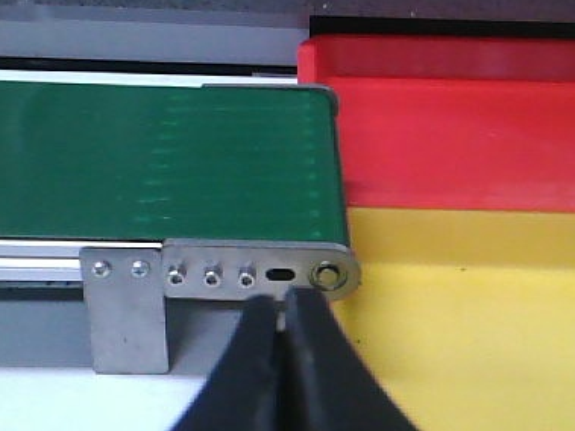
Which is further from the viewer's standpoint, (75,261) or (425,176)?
(425,176)

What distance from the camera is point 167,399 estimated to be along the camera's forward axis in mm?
331

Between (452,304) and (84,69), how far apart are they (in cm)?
38.4

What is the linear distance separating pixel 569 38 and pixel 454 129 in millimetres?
141

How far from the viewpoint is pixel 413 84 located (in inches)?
23.49

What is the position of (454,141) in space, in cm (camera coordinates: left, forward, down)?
(-11.7, 52.1, -5.2)

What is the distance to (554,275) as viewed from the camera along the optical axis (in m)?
0.399

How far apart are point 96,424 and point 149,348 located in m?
0.036

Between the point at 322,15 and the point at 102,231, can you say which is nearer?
the point at 102,231

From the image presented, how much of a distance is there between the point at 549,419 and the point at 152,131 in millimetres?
228

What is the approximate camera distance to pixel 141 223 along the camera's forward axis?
0.316 m

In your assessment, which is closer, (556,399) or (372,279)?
(556,399)

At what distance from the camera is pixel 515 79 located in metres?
0.599

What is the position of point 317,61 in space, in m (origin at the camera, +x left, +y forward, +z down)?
(-0.024, 0.575, -0.120)

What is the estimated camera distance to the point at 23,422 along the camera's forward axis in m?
0.318

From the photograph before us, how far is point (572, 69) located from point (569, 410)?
349mm

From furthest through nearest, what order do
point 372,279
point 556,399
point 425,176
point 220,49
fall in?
point 220,49 → point 425,176 → point 372,279 → point 556,399

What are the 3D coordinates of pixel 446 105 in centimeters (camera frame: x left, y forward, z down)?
(-12.2, 56.7, -8.4)

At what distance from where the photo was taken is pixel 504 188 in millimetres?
471

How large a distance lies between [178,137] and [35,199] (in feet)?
0.268

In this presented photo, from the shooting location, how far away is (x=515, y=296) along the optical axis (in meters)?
0.385

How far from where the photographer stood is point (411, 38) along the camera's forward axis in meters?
0.585

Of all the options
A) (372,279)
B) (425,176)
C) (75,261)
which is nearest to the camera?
(75,261)
